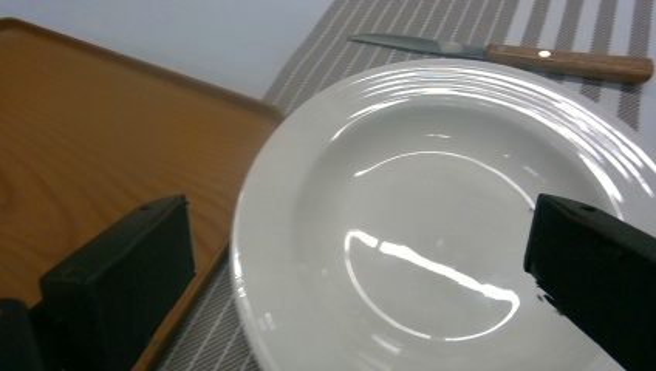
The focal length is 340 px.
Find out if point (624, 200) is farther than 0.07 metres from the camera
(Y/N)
Y

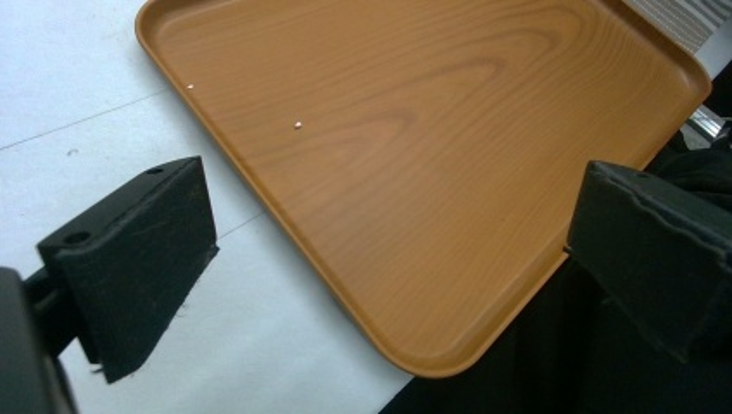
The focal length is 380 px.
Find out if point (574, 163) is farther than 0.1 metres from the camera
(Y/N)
Y

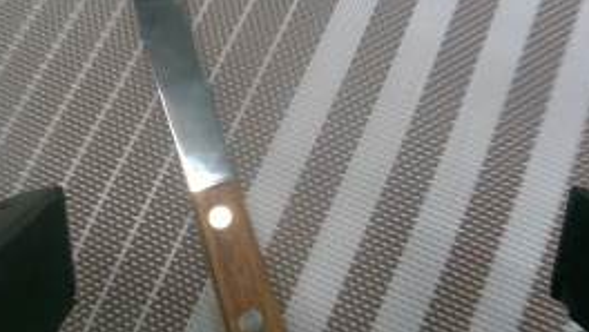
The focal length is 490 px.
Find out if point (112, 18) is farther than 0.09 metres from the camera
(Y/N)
Y

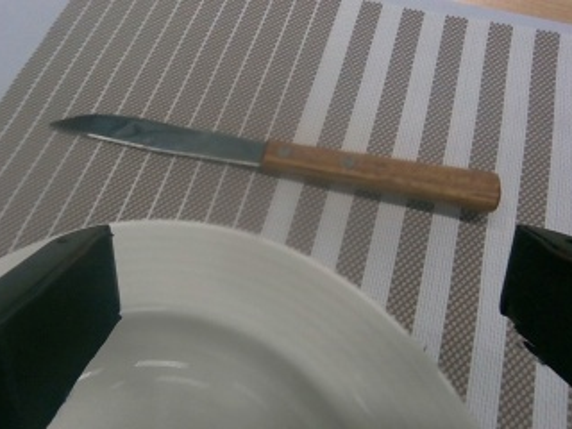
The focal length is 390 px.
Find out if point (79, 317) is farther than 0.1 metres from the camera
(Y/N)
N

